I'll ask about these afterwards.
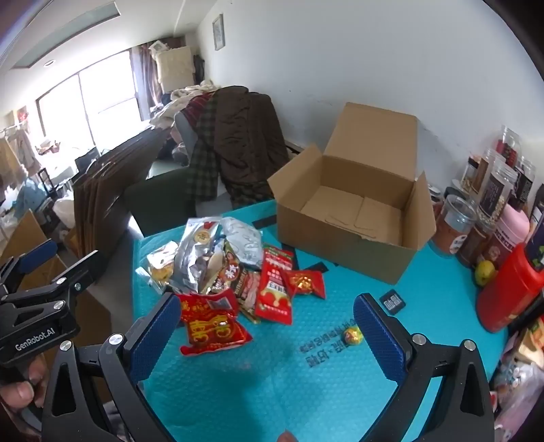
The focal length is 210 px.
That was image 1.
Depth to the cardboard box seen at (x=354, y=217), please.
43 cm
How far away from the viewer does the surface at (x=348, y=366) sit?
22 cm
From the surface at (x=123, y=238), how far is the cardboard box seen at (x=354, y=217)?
179 cm
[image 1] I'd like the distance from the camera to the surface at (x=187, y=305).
25 cm
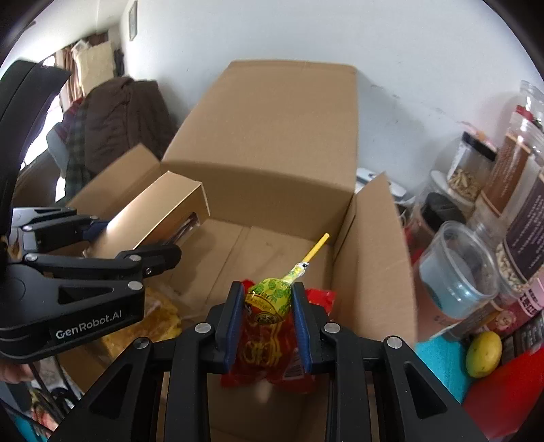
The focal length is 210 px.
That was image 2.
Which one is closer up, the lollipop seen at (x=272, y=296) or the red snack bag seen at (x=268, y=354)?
the lollipop
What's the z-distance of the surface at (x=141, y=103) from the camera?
52 cm
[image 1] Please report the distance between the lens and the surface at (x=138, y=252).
36 cm
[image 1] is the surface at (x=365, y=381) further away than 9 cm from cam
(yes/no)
yes
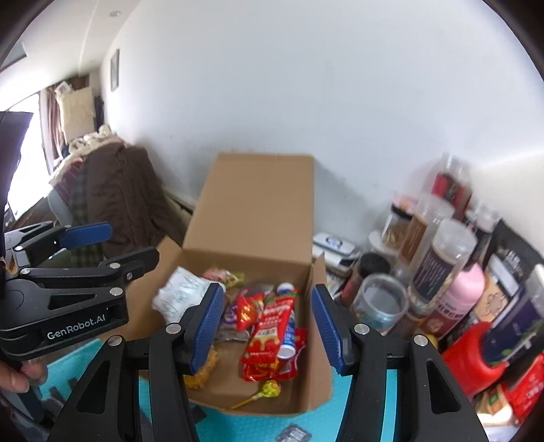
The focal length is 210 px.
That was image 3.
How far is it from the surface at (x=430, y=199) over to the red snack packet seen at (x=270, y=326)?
29 cm
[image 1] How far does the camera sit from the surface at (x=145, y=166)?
104 cm
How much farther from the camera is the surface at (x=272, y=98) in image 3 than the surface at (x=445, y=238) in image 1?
13 cm
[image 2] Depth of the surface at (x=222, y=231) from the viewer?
26 cm
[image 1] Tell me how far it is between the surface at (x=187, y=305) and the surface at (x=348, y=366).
22 cm
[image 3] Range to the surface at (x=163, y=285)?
30 cm
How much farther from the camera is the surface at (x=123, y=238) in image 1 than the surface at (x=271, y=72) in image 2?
124 cm
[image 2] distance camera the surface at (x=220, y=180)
23 cm
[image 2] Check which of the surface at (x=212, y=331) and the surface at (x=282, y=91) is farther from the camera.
the surface at (x=282, y=91)
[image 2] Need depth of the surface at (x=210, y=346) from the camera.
7 cm
